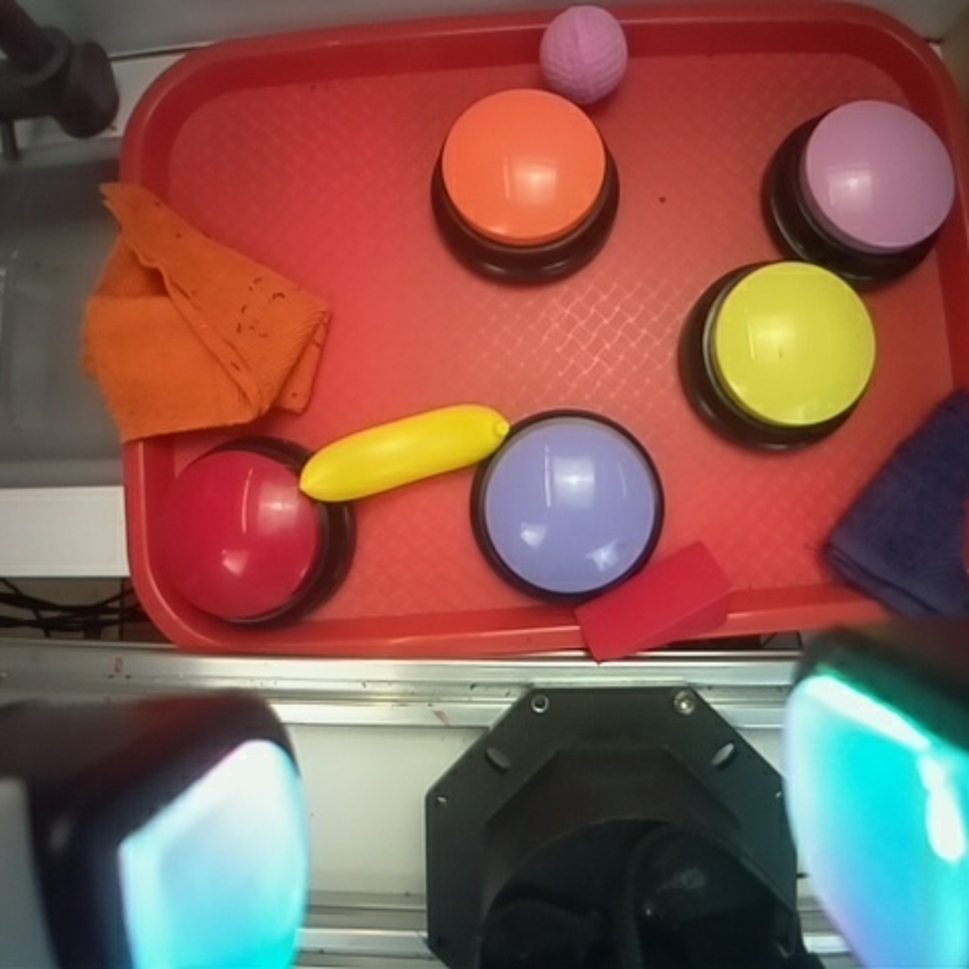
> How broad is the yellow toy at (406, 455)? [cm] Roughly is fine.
~3 centimetres
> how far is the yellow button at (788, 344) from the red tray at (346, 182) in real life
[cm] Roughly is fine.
~22 centimetres
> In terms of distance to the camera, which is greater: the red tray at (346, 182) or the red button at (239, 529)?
the red tray
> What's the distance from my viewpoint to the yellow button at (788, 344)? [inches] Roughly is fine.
~11 inches
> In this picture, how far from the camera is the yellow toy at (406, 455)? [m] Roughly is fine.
~0.29 metres
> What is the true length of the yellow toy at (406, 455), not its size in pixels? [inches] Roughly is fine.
~4 inches
